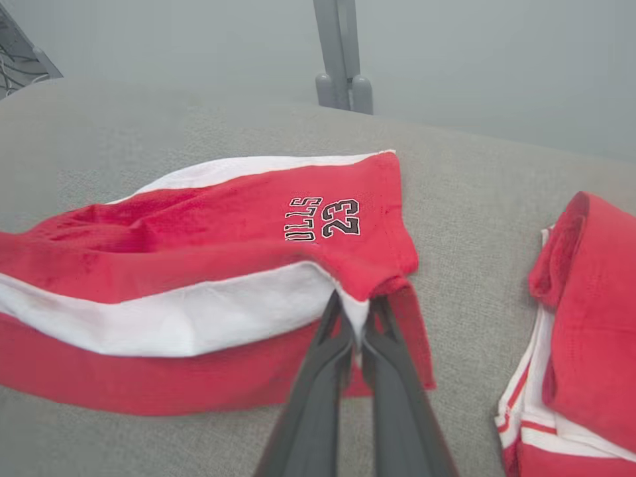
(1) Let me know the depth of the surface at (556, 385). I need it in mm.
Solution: About 155 millimetres.
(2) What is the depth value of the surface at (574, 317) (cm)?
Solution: About 17 centimetres.
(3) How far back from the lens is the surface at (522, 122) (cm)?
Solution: About 54 centimetres.
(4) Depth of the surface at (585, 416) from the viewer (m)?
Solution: About 0.14 metres.
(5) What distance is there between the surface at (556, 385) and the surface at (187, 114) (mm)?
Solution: About 461 millimetres.
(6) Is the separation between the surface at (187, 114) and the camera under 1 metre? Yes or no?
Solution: Yes.
